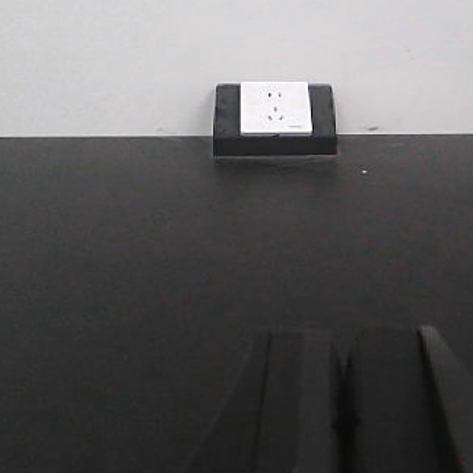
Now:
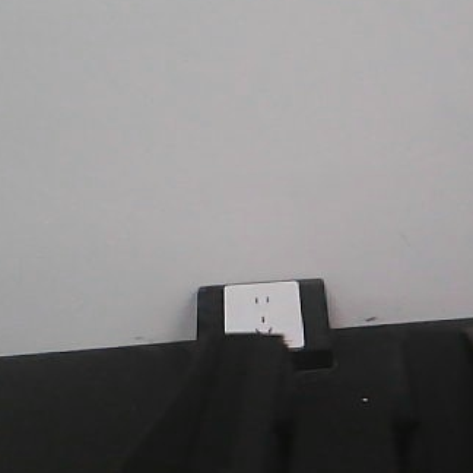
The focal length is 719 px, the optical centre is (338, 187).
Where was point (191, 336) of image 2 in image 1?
[210, 132]
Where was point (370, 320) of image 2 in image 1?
[372, 129]
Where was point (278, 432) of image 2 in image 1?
on the gripper
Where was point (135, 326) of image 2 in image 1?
[157, 118]
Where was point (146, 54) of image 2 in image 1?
out of view
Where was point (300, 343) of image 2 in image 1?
[308, 130]
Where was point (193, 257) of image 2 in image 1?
[212, 55]
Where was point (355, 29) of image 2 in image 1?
out of view
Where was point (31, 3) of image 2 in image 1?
out of view
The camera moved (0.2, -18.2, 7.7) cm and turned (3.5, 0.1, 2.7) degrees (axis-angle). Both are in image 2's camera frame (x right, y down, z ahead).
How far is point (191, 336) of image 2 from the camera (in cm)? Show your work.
Same point in image 1: (210, 132)
Lens distortion: small
Corrected for the turn = (210, 132) rotated by (-3.5, -0.1, -2.7) degrees = (208, 182)
Disparity in y = 182 - 336 = -154 px
Pixels from centre = 182 - 187 = -5 px
Depth = (focal length * move down - pixels from centre * move ahead) / disparity = (719 * (-18.2) - (-5) * 7.7) / (-154) = (-13085.8 - (-38.5)) / (-154) = -13047.3 / (-154) = 84.7 cm
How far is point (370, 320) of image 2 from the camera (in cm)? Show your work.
Same point in image 1: (372, 129)
Lens distortion: small
Corrected for the turn = (372, 129) rotated by (-3.5, -0.1, -2.7) degrees = (369, 172)
Disparity in y = 172 - 320 = -148 px
Pixels from centre = 172 - 187 = -15 px
Depth = (focal length * move down - pixels from centre * move ahead) / disparity = (719 * (-18.2) - (-15) * 7.7) / (-148) = (-13085.8 - (-115.5)) / (-148) = -12970.3 / (-148) = 87.6 cm
